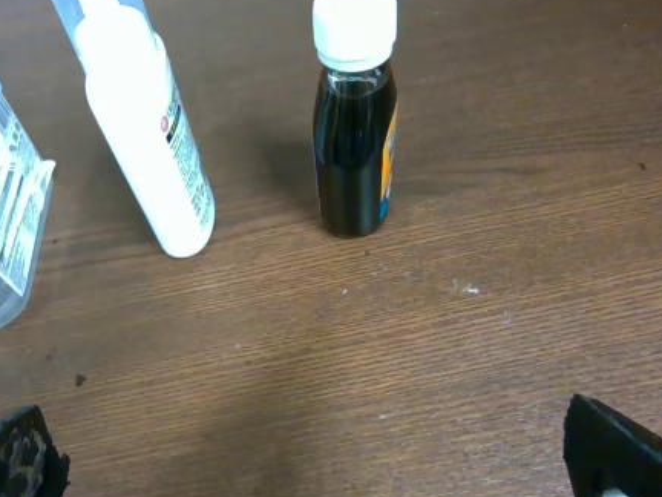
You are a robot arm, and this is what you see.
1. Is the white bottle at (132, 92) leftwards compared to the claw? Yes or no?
yes
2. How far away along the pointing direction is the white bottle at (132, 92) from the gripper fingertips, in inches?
4.7in
